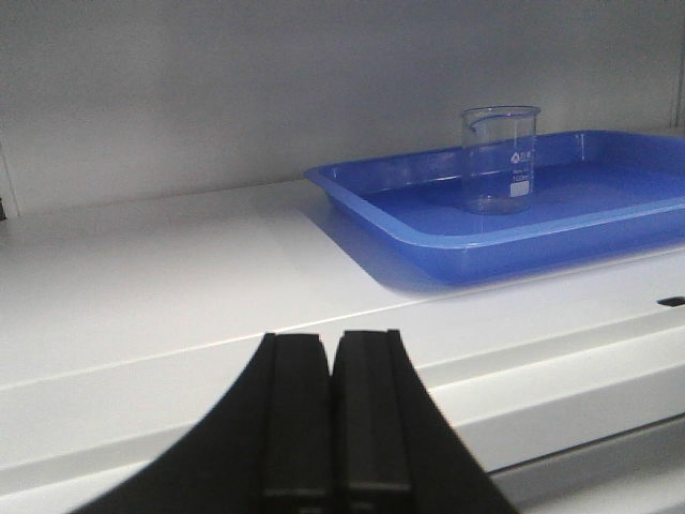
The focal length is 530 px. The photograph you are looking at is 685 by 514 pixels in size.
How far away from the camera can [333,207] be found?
0.458 m

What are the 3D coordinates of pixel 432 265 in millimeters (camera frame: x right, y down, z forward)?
(54, 17, 277)

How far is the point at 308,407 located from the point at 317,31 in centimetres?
54.1

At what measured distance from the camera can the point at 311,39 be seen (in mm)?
571

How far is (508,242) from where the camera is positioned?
26.2 centimetres

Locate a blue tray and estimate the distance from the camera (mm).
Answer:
[428,241], 267 mm

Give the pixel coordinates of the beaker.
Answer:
(500, 160)

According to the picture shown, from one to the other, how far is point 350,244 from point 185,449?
0.948ft

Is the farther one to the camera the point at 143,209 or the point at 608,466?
the point at 143,209

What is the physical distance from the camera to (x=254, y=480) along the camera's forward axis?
68 mm

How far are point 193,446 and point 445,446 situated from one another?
36mm

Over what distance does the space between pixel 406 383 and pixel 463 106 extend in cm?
59.7

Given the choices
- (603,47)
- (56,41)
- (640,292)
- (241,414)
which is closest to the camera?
(241,414)

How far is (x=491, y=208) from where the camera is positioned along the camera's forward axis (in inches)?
15.64

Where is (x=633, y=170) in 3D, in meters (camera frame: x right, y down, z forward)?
(0.280, -0.057, 0.493)

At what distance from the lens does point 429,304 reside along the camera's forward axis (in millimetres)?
264

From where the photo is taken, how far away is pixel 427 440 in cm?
7.7

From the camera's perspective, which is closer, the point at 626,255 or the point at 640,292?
the point at 640,292

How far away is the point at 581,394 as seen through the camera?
201 mm
